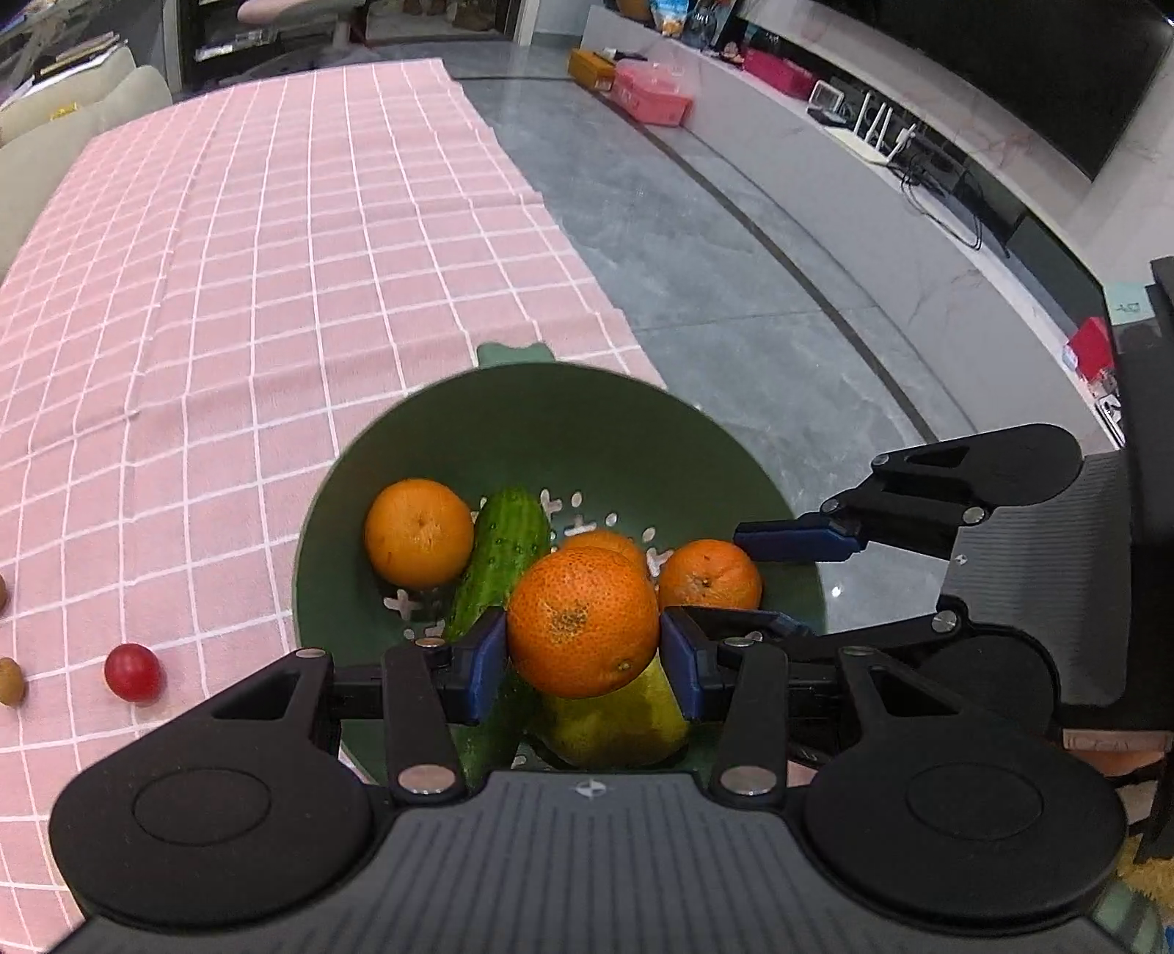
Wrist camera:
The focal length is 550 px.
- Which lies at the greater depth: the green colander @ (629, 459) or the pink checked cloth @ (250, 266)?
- The pink checked cloth.
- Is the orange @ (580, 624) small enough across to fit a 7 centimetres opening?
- Yes.
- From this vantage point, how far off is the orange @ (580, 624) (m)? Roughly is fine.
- 0.13 metres.
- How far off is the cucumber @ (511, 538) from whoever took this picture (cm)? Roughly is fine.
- 22 centimetres.
